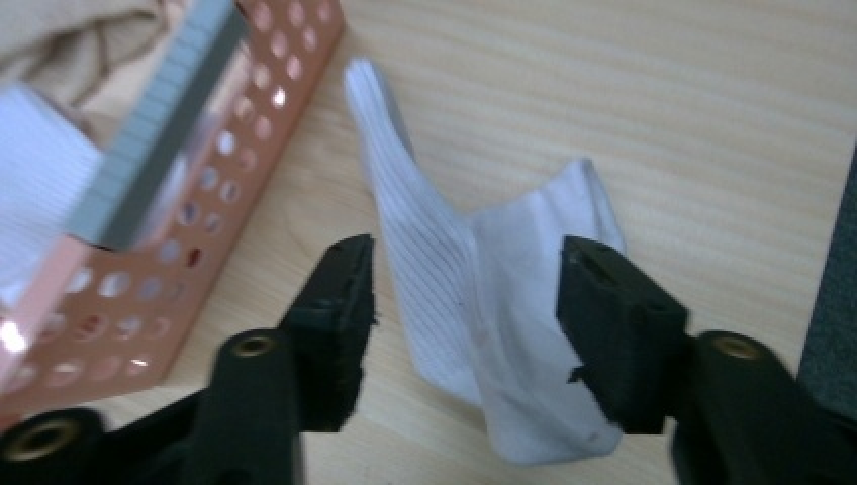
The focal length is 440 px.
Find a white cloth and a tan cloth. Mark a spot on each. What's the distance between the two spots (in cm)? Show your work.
White cloth: pixel (473, 263), depth ~ 16.8 cm
Tan cloth: pixel (67, 37), depth ~ 20.9 cm
Offset across the image ~ 21.8 cm
Depth offset = 20.9 - 16.8 = 4.1 cm
Total distance = sqrt(offset across the image**2 + depth offset**2) = sqrt(21.8**2 + 4.1**2) = 22.2 cm
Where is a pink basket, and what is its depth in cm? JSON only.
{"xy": [96, 326], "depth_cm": 13.9}
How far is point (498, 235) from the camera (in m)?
0.18
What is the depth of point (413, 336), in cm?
17.2
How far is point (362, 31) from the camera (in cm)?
21.5
